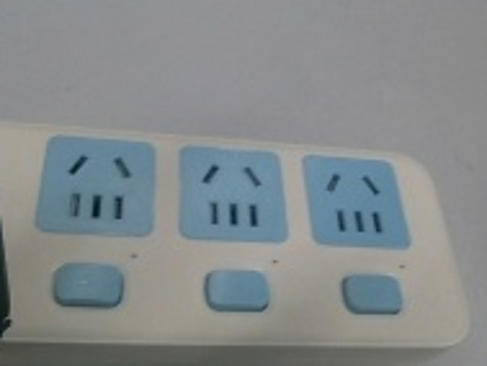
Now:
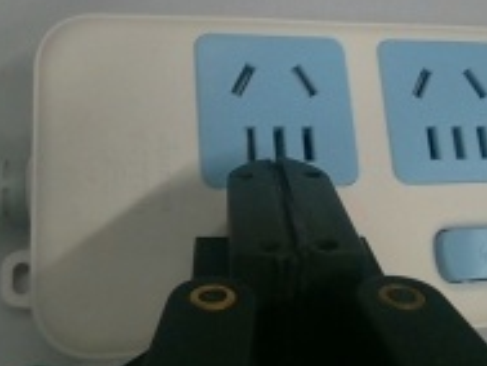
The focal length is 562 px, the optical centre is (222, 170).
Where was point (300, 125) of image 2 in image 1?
[114, 195]
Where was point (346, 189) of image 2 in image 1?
[141, 239]
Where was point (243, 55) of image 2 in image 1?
[81, 149]
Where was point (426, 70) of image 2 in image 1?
[215, 166]
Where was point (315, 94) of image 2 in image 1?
[129, 176]
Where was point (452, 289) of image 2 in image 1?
[216, 316]
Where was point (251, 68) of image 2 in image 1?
[85, 158]
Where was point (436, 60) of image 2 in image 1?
[224, 160]
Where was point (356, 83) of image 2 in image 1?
[161, 171]
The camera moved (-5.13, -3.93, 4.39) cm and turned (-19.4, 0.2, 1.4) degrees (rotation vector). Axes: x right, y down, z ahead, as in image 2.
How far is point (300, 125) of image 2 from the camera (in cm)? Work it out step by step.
Same point in image 1: (114, 195)
Lens distortion: small
Without the rotation = (114, 195) rotated by (19.4, -0.2, -1.4) degrees = (106, 3)
Parallax in x = 106 - 300 = -194 px
Pixels from centre = 106 - 222 = -116 px
Depth = (focal length * move right - pixels from centre * move ahead) / parallax = (562 * (-5.13) - (-116) * 4.39) / (-194) = (-2883.06 - (-509.24)) / (-194) = -2373.82 / (-194) = 12.2 cm
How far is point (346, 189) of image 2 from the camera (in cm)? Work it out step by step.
Same point in image 1: (141, 239)
Lens distortion: small
Without the rotation = (141, 239) rotated by (19.4, -0.2, -1.4) degrees = (137, 48)
Parallax in x = 137 - 346 = -209 px
Pixels from centre = 137 - 222 = -85 px
Depth = (focal length * move right - pixels from centre * move ahead) / parallax = (562 * (-5.13) - (-85) * 4.39) / (-209) = (-2883.06 - (-373.15)) / (-209) = -2509.91 / (-209) = 12.0 cm
